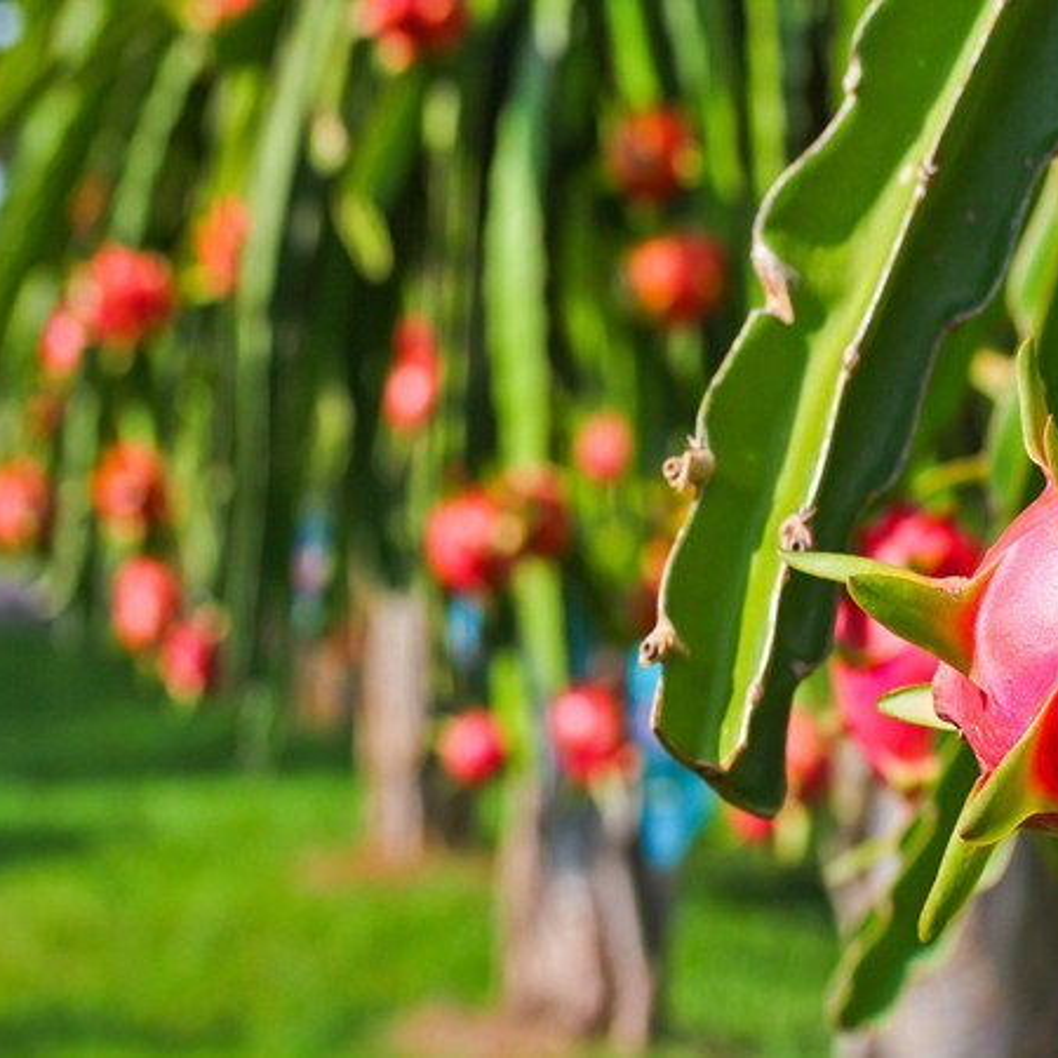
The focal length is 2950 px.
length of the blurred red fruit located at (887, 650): 10.1cm
